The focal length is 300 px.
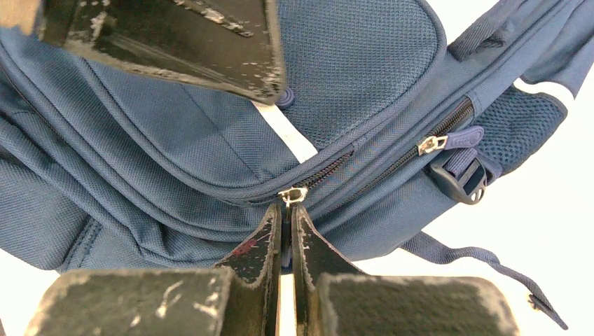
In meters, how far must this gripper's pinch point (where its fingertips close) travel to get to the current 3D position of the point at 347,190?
0.031

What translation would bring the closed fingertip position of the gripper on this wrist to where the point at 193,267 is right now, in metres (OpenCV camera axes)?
(-0.048, 0.029, 0.003)

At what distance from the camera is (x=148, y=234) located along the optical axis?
14.8 centimetres

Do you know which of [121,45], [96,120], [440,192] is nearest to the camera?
[121,45]

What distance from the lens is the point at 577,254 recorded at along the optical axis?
0.780 feet

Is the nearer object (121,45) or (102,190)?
(121,45)

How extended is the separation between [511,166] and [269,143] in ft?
0.516

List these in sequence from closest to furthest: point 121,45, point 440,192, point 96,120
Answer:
point 121,45, point 96,120, point 440,192

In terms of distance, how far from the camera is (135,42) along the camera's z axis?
0.276 ft

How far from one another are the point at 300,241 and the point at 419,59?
4.31 inches

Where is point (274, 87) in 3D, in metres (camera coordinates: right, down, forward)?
(-0.009, -0.033, 0.120)

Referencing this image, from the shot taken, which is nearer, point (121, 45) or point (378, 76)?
point (121, 45)

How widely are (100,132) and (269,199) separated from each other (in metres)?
0.084

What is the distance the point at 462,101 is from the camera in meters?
0.168

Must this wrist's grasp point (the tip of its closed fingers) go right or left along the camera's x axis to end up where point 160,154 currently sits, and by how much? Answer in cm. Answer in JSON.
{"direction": "left", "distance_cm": 5.8}

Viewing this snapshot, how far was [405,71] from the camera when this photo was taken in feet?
0.479

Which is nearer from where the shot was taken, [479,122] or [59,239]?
[59,239]

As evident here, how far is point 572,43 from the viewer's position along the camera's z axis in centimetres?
21.2

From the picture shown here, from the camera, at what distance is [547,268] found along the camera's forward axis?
0.750ft

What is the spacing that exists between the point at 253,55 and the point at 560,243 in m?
0.278

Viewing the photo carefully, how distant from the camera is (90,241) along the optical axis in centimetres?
15.6

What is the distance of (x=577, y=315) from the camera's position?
220 millimetres

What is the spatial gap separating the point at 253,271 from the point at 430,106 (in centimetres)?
13.6

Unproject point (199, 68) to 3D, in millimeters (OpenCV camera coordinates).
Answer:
(-33, -34, 100)

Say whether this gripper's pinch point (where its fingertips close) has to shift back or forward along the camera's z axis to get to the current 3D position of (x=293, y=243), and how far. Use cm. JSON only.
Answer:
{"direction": "back", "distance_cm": 4.7}

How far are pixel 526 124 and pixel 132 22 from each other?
0.735 feet

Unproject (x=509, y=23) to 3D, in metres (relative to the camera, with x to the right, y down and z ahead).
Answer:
(0.121, -0.084, 0.171)
